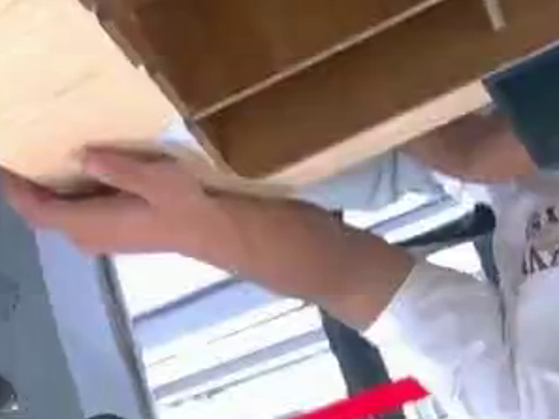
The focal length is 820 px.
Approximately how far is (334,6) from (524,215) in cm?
62.4

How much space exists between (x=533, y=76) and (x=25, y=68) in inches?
11.04

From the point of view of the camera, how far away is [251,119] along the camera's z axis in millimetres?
297

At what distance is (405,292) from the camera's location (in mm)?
830

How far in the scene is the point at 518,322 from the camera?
0.826 metres

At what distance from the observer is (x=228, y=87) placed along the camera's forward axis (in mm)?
273

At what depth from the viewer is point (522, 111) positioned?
0.483m

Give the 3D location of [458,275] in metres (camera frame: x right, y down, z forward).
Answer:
(0.171, 0.067, 0.860)

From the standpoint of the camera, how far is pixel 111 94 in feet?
1.549

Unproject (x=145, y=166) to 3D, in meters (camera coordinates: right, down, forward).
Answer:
(-0.089, -0.029, 0.538)

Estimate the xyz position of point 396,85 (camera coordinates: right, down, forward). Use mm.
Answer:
(36, -40, 284)

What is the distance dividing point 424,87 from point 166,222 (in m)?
0.334

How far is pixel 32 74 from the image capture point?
0.422 metres

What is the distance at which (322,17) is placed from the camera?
0.269 meters

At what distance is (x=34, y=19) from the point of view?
383mm
